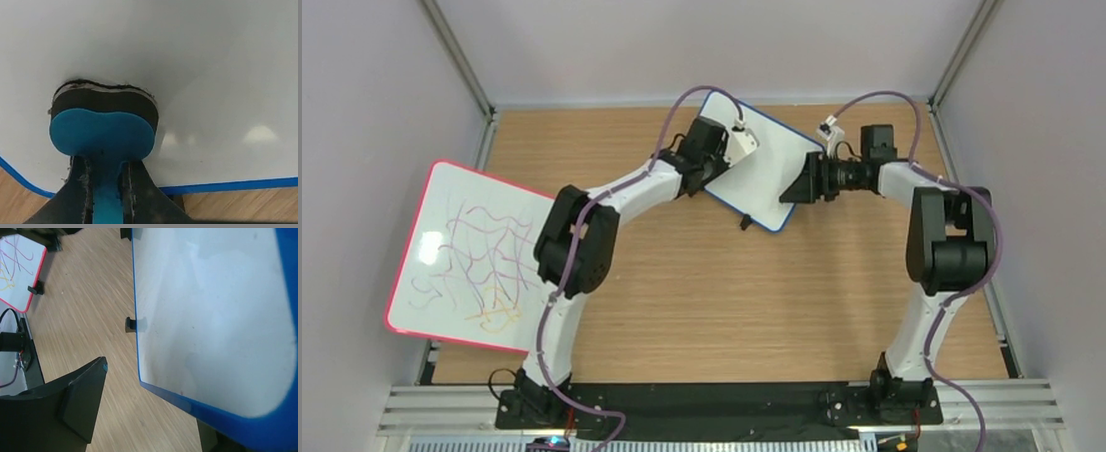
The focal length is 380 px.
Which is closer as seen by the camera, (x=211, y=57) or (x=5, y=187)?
(x=211, y=57)

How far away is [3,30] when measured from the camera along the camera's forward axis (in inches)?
5.29

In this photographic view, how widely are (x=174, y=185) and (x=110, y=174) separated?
0.051m

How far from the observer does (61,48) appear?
137 mm

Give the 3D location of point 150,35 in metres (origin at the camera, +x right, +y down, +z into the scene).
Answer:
(0.000, -0.026, 0.130)

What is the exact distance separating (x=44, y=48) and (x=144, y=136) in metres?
0.049

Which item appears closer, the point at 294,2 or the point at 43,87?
the point at 294,2

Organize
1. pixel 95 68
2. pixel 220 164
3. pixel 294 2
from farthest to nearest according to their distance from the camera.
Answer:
1. pixel 220 164
2. pixel 95 68
3. pixel 294 2

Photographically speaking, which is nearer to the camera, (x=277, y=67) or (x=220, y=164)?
(x=277, y=67)

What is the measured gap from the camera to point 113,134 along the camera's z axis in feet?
0.419

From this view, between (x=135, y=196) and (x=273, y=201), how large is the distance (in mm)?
107

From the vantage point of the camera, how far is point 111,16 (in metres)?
0.127

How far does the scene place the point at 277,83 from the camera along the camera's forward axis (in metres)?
0.136

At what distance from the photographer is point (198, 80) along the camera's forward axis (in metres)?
0.139

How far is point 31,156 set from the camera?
18.6cm

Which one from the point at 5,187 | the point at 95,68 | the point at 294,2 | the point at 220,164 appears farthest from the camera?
the point at 5,187

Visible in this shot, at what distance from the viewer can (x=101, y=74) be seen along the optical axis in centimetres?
14.2

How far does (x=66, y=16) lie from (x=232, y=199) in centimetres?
12.1

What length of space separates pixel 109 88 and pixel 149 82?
16mm

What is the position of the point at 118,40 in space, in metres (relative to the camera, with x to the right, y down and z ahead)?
(-0.011, -0.025, 0.132)

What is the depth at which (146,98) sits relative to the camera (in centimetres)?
13.4

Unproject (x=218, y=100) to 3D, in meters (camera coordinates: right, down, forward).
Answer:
(0.025, -0.004, 0.143)

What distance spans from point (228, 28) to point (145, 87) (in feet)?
0.121
